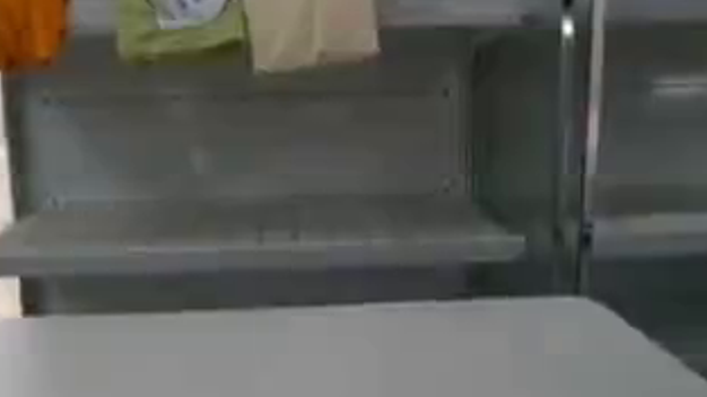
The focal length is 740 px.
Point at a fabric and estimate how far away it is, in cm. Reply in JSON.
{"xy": [179, 1], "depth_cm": 105.8}
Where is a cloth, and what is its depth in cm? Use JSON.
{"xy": [3, 1], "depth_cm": 103.1}
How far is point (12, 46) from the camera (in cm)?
104.2
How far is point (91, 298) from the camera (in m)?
1.501
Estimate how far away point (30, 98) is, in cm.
143.0
